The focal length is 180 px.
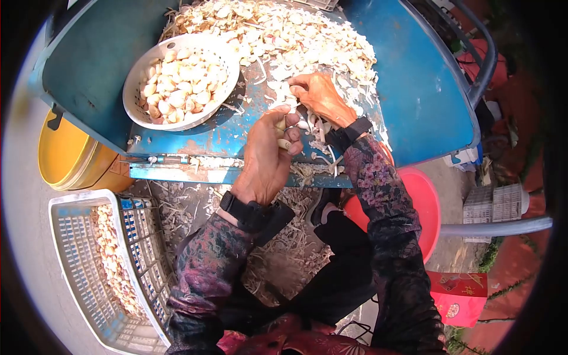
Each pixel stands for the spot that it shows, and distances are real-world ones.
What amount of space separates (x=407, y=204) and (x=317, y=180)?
0.612ft

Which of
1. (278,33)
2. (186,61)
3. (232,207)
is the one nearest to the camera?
(232,207)

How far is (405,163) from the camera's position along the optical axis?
391 millimetres

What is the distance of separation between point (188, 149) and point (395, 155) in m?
0.47

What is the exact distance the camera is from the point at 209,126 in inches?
12.19

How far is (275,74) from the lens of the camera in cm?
36.9

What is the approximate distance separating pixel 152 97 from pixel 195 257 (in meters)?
0.27

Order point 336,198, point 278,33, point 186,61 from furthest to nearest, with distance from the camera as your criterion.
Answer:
point 336,198 → point 278,33 → point 186,61

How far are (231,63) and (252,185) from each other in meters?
0.25

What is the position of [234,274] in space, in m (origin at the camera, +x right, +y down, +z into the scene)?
(-0.060, 0.138, 0.212)

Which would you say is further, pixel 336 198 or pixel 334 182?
pixel 336 198

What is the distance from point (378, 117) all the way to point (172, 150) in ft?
1.64

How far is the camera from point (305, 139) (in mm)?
355

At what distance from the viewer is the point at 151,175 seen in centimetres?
27.6

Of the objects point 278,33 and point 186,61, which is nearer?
point 186,61

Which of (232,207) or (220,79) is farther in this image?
(220,79)

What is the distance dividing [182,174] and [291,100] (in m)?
0.26

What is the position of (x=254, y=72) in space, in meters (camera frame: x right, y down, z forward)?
(-0.056, -0.221, 0.358)

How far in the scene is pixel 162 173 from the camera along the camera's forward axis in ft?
0.94

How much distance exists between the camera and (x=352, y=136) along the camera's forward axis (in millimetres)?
250

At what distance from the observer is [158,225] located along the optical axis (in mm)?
531

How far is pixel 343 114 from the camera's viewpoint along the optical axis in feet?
0.86

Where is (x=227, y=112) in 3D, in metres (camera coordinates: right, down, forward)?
(-0.100, -0.113, 0.328)
